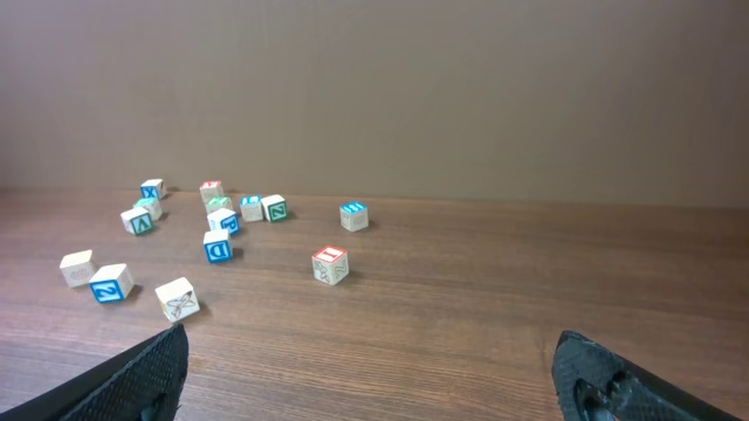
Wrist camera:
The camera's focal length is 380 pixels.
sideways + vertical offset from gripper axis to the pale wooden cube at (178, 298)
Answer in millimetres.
Left 193 millimetres, then down 166 millimetres
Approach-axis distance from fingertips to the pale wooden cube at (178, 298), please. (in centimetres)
About 23.2 centimetres
